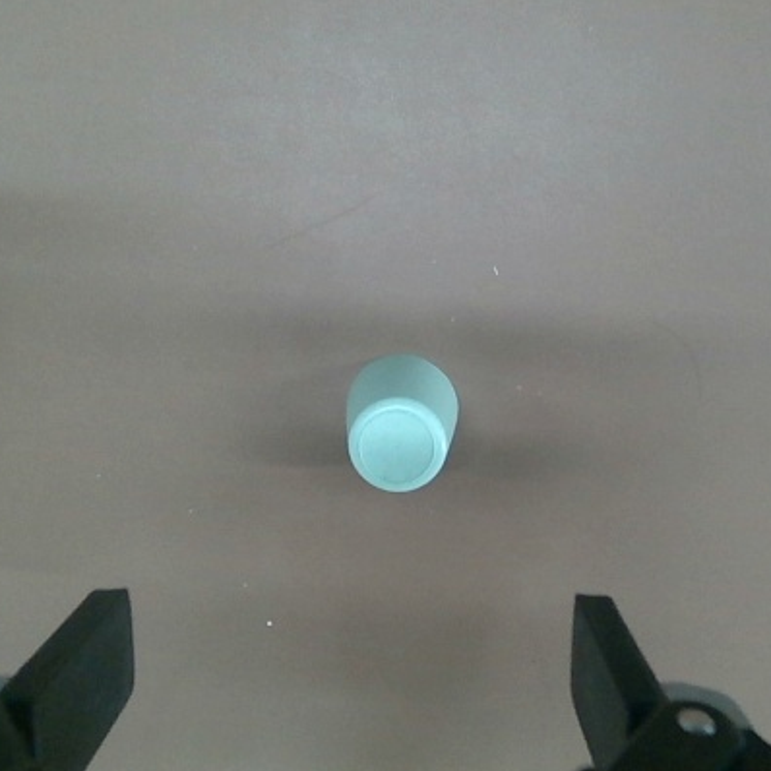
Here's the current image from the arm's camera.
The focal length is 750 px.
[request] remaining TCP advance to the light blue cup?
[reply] about 259 mm
